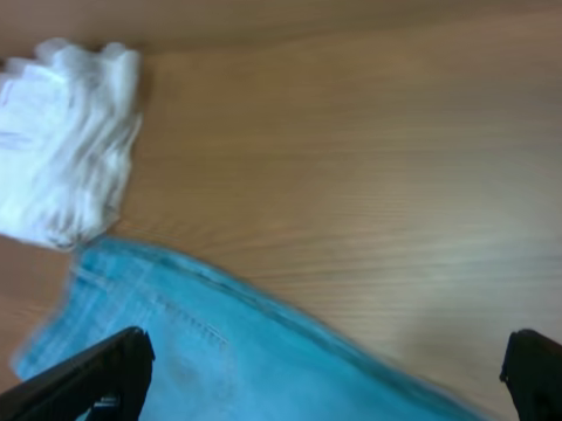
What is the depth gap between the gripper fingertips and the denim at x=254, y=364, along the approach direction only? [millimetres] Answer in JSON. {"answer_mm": 207}
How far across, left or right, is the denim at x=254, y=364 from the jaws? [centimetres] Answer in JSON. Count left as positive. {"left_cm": 7}
